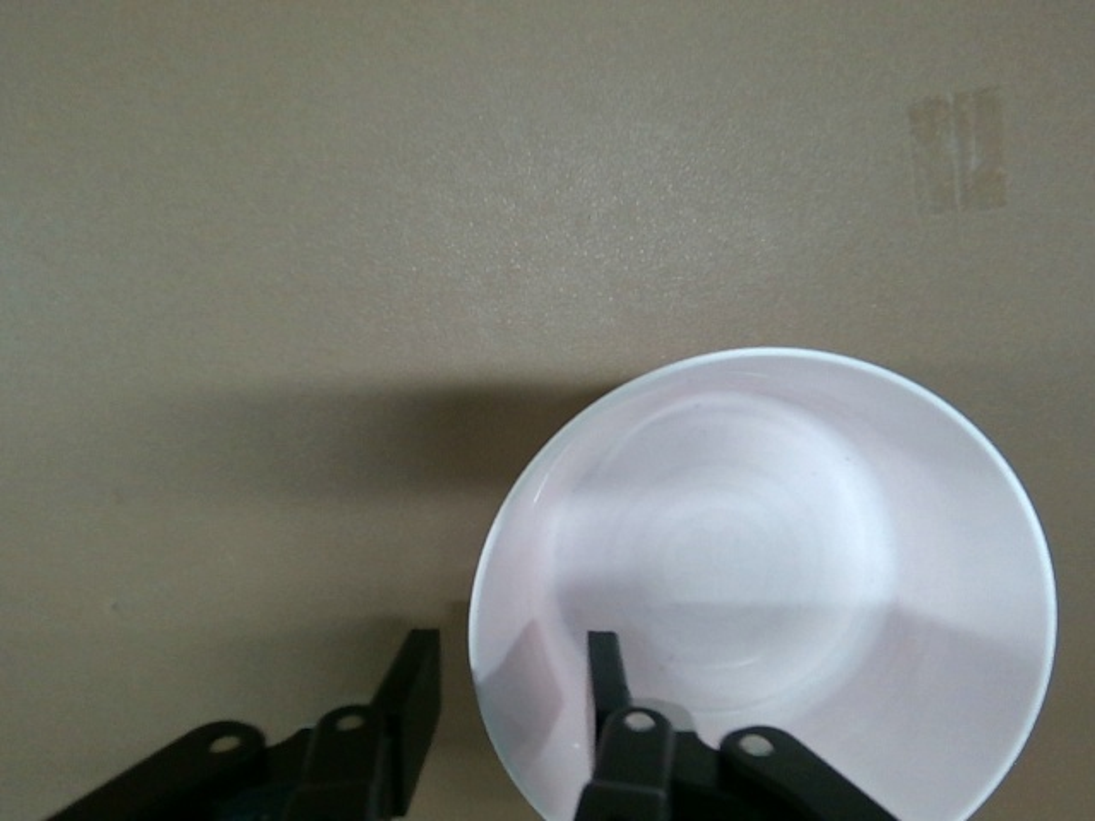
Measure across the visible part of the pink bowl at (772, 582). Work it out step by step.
Physical span ≈ 11.8 cm
Opposite edges: (474, 584), (1053, 584)
Span in pixels = 1053 − 474 = 579 px
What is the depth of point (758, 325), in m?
0.17
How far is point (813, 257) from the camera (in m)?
0.17
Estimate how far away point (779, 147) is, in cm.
16.3
